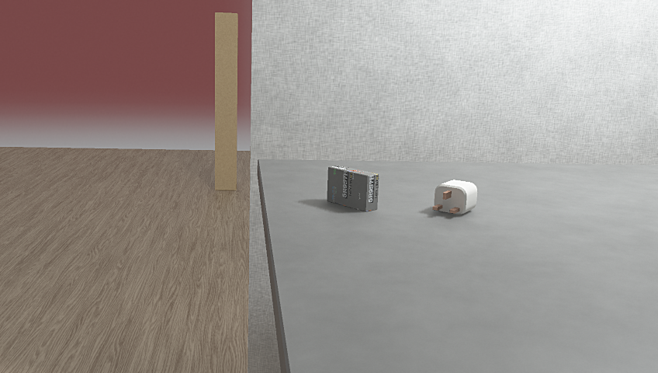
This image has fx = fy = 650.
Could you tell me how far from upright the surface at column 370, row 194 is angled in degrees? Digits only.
0
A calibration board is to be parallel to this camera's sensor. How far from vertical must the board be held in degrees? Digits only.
12
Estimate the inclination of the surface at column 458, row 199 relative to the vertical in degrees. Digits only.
0
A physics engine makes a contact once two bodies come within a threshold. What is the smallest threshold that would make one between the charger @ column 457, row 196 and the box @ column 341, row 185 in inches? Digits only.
3
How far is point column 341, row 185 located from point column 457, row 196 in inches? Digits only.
6
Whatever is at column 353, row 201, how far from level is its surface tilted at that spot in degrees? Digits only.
90
